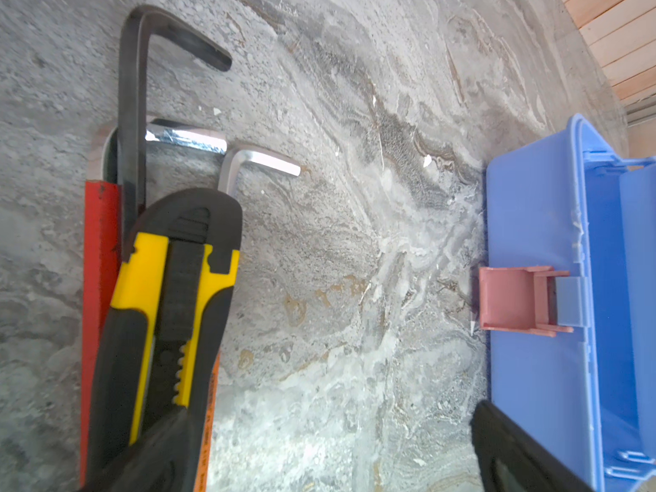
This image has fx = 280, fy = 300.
Tell me how far it is between the pink latch @ column 509, row 302 and the black hex key @ column 131, row 105.
1: 0.40 meters
2: 0.27 meters
3: 0.12 meters
4: 0.18 meters
2
Can you tell how far the yellow-and-black utility knife @ column 178, row 302 is from the camera?
1: 0.26 meters
2: 0.10 meters
3: 0.43 meters
4: 0.16 meters
2
Quick one: depth of the surface at column 426, row 16?
1: 0.44 meters
2: 0.25 meters
2
Relative to the camera, is the black hex key @ column 131, row 105 nearer than the pink latch @ column 509, row 302?
1: Yes
2: No
1
Looking at this photo, what's the depth of the red bar @ column 98, row 280?
1: 0.10 meters
2: 0.05 meters
1
How far back from the lens is the surface at column 117, row 132?
1: 0.06 meters
2: 0.02 meters
3: 0.04 meters
4: 0.11 meters
4
